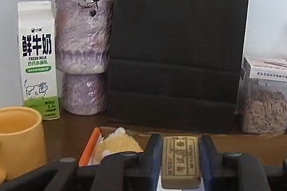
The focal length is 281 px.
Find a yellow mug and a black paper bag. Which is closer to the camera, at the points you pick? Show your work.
Yellow mug: pixel (12, 144), depth ≈ 30.7 cm
Black paper bag: pixel (179, 46), depth ≈ 52.5 cm
Comparison: 30.7 < 52.5
Closer: yellow mug
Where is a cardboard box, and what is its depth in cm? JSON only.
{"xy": [258, 144], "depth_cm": 39.3}
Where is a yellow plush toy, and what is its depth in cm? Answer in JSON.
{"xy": [117, 142], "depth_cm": 30.4}
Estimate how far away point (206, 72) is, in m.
0.530
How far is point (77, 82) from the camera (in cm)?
54.9
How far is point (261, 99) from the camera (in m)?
0.537
